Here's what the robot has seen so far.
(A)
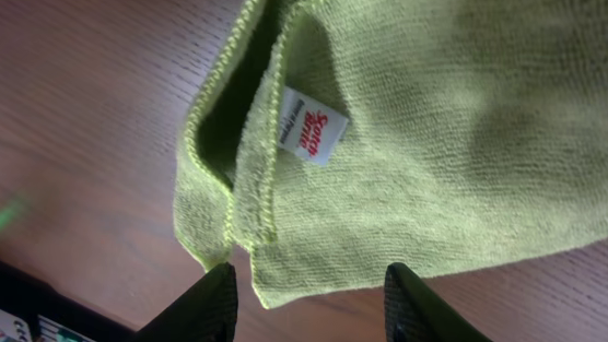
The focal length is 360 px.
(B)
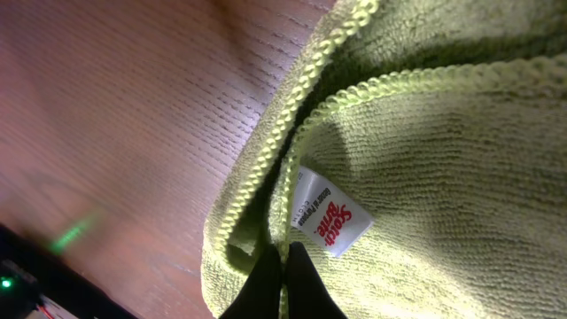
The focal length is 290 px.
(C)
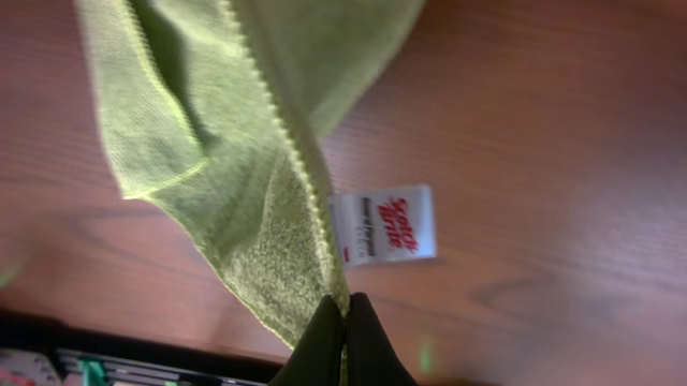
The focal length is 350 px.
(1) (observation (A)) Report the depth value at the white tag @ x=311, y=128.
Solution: approx. 0.14 m
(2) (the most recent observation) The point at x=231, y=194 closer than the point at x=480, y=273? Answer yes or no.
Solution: yes
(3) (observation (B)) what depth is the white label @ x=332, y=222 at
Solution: approx. 0.11 m
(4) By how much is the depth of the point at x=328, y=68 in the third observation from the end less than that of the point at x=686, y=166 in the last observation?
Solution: 0.08 m
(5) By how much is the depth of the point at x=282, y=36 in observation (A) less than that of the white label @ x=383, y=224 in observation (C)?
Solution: 0.13 m
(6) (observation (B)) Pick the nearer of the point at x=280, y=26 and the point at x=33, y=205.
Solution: the point at x=280, y=26
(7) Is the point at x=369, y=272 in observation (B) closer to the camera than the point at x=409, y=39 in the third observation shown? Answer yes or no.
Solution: yes
